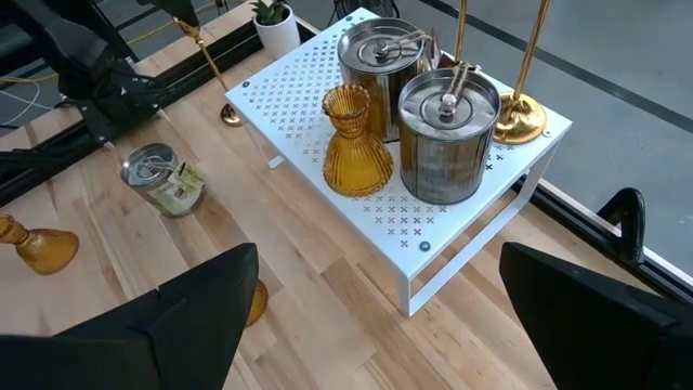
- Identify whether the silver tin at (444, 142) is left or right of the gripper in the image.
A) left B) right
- B) right
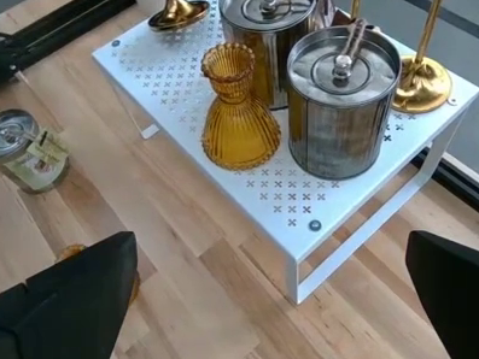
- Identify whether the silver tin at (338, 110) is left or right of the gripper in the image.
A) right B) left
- A) right
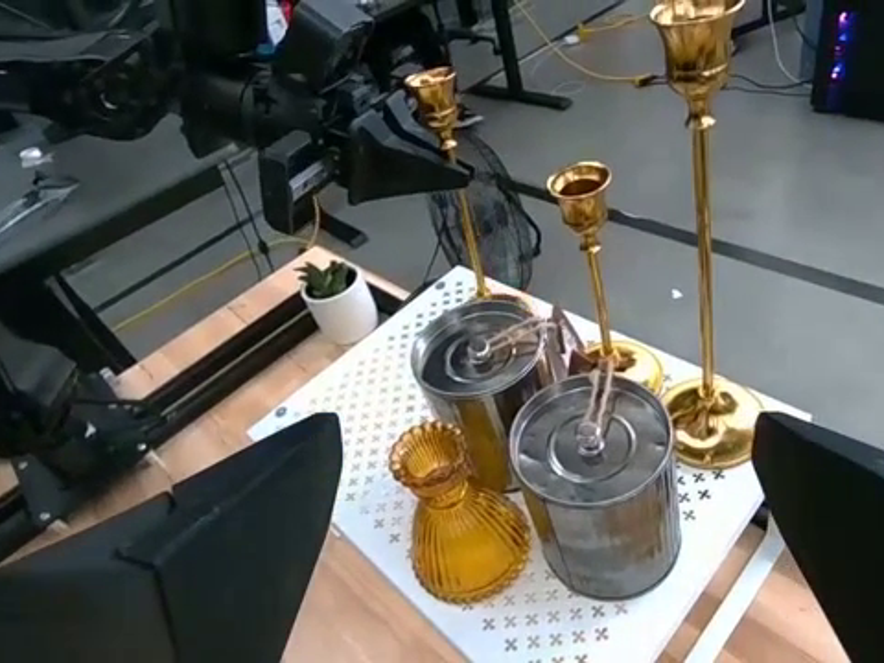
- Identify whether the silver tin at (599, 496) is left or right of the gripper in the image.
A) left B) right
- B) right
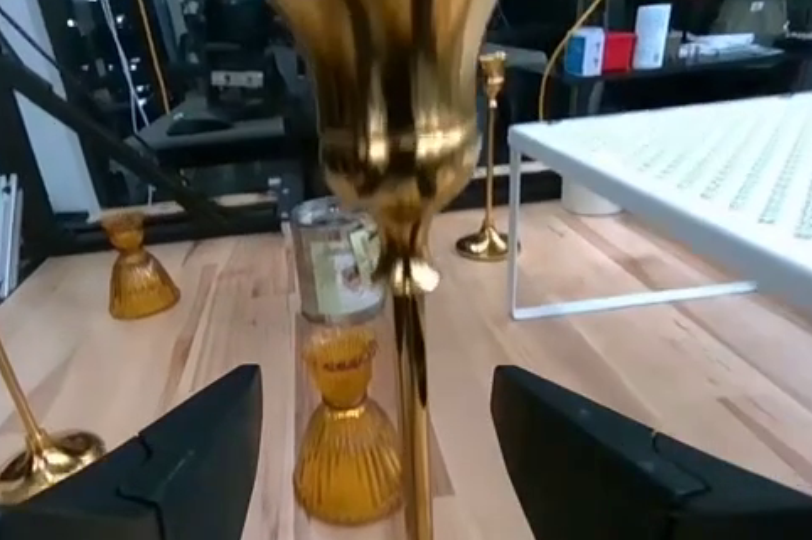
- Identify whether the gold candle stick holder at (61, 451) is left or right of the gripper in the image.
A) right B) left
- B) left
